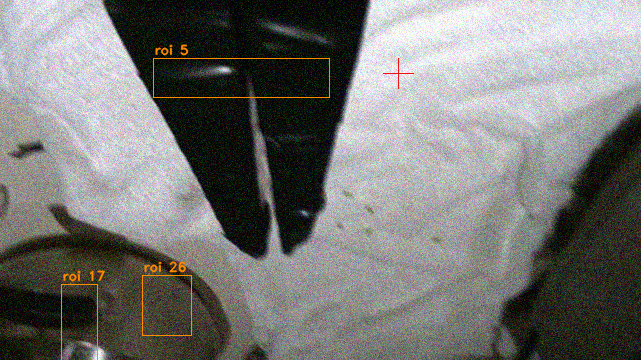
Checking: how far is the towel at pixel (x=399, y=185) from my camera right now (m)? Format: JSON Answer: {"estimate_m": 0.396}
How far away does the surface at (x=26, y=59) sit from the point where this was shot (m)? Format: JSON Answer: {"estimate_m": 0.288}
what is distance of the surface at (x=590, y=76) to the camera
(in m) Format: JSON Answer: {"estimate_m": 0.338}
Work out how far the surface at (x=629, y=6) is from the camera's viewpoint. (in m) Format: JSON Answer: {"estimate_m": 0.315}
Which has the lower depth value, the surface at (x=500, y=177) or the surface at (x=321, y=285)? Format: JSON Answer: {"estimate": "surface at (x=500, y=177)"}
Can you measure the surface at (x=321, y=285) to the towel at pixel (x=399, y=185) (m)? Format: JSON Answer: {"estimate_m": 0.146}
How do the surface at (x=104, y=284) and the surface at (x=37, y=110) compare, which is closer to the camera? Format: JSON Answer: {"estimate": "surface at (x=37, y=110)"}
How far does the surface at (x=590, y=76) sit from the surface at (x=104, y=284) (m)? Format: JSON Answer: {"estimate_m": 0.397}
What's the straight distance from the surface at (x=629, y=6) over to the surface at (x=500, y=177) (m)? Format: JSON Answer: {"estimate_m": 0.136}
